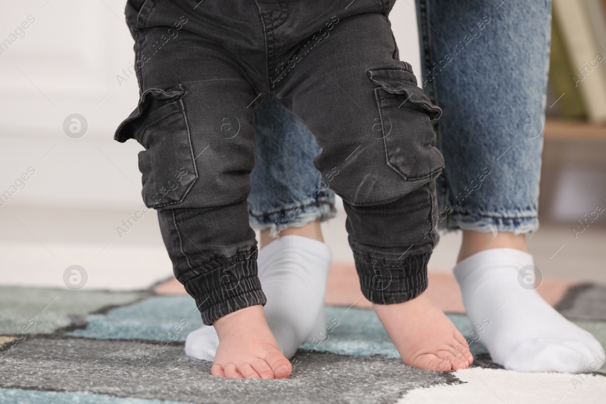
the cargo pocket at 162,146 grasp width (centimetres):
8.1
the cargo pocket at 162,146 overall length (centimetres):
13.3
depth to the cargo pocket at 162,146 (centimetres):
93.3
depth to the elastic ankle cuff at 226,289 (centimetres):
92.9
